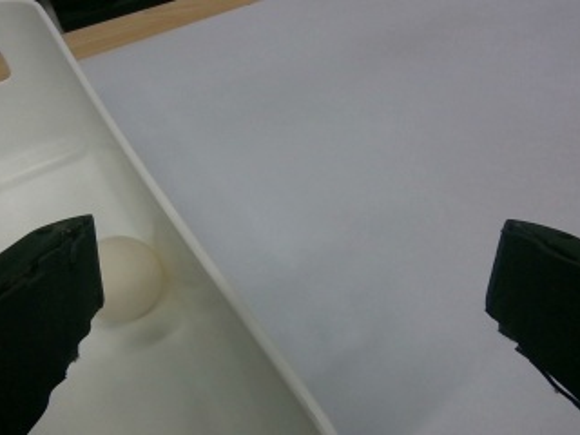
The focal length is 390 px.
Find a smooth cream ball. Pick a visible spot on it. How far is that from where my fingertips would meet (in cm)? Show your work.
Where the fingertips would meet: at (291, 243), depth: about 11.4 cm
Smooth cream ball: at (131, 265), depth: about 18.4 cm
Forward = object depth - fingertip depth = 18.4 - 11.4 = 7.0 cm
Right of the fingertips: about -6.9 cm
Down from the fingertips: about 1.5 cm
Straight-line distance = sqrt(forward^2 + right^2 + down^2) = sqrt(7.0^2 + (-6.9)^2 + 1.5^2) = 9.9 cm
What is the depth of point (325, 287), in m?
0.209
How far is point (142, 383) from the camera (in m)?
0.179
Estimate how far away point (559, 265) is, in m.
0.068
